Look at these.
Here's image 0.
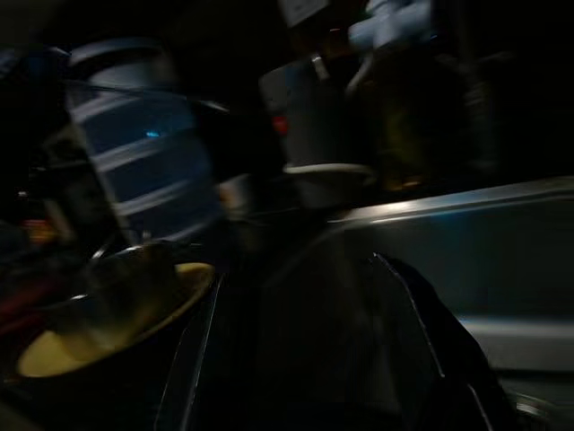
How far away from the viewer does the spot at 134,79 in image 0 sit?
It's 0.736 m away.

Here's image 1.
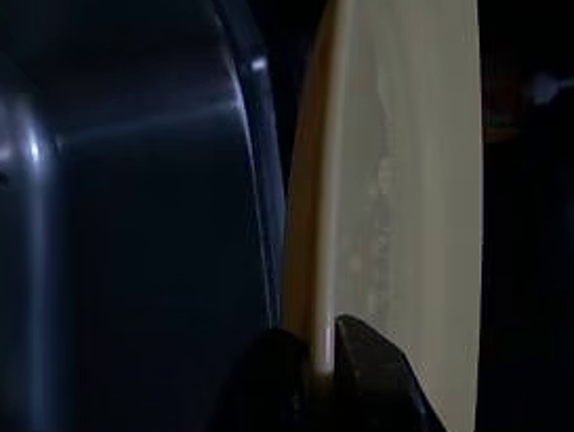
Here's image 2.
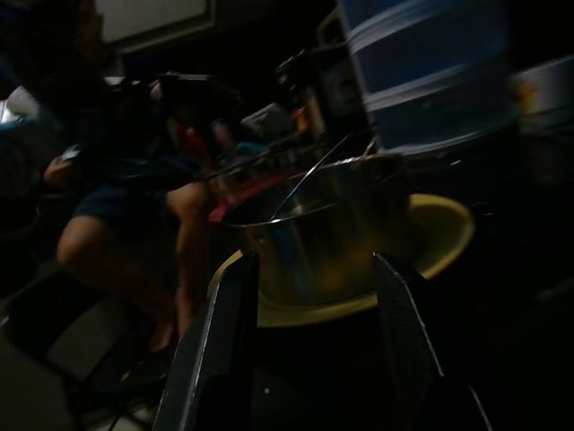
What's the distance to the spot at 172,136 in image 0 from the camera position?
Its depth is about 0.736 m.

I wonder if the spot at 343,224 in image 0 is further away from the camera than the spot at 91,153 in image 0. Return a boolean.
False

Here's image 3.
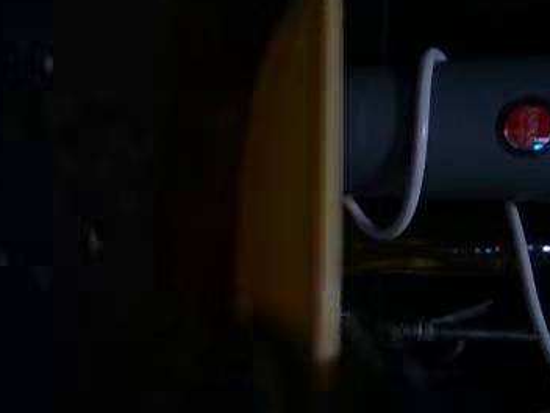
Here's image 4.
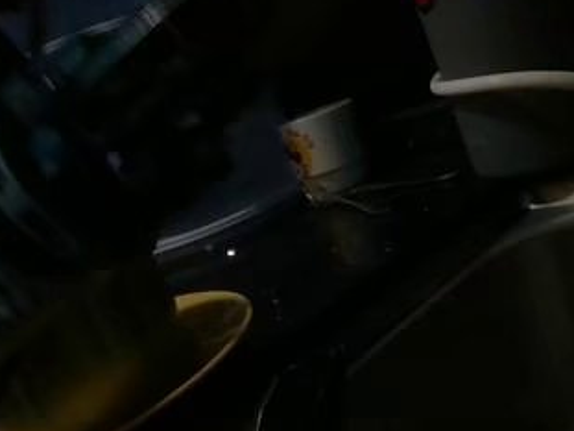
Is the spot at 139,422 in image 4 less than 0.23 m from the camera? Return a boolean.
False

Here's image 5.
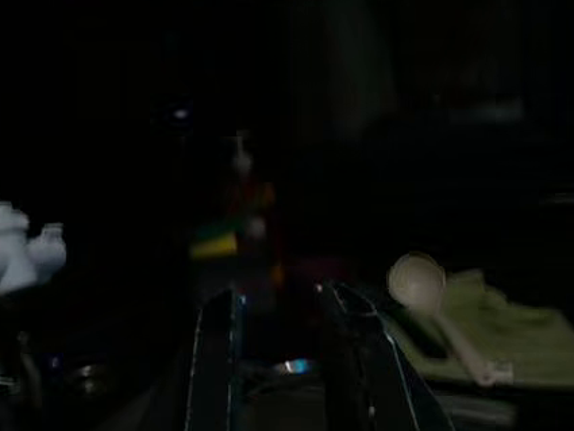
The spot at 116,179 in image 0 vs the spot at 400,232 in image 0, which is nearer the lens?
The spot at 400,232 in image 0 is in front.

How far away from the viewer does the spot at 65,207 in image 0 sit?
Roughly 0.928 m from the viewpoint.

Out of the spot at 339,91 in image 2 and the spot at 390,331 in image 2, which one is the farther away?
I'd go with the spot at 339,91 in image 2.

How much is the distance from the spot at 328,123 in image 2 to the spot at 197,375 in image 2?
About 0.873 m.

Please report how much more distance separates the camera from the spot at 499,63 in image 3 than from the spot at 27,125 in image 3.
About 0.415 m further away.

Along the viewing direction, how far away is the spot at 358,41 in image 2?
About 0.603 m.

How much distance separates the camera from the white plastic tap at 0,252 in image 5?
Its depth is about 0.361 m.

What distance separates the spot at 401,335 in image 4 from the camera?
The depth is 0.442 m.

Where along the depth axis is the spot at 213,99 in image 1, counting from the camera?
About 0.632 m.

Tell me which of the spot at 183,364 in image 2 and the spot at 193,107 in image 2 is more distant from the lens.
I'd go with the spot at 193,107 in image 2.

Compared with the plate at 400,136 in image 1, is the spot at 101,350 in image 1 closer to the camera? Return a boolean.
False

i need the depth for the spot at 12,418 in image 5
It's roughly 0.523 m from the lens.

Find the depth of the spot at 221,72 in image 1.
0.625 m from the camera.

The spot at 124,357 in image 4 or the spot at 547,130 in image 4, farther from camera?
The spot at 547,130 in image 4 sits farther back.

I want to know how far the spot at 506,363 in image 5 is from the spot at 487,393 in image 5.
Just about 0.042 m.

